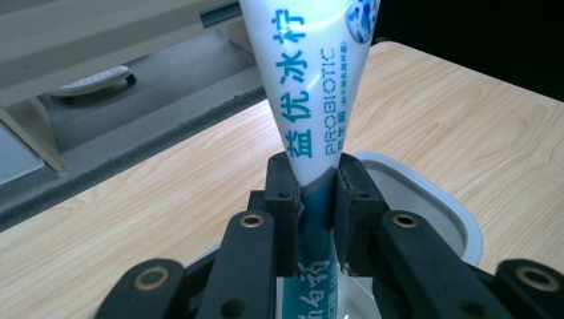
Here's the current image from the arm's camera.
> Say the depth of the white cup located at [431, 200].
~14.0 centimeters
> Need depth of the spot at [418, 164] from the camera.
~29.4 centimeters
> What's the camera's distance to the spot at [43, 200]?
~113.1 centimeters
> How far from the camera would you say the spot at [53, 146] is?
~130.5 centimeters
> I need to know which is nearer the camera, the spot at [337, 89] or the spot at [17, 230].
the spot at [337, 89]
> Need depth of the spot at [499, 247] from the camera.
~22.9 centimeters
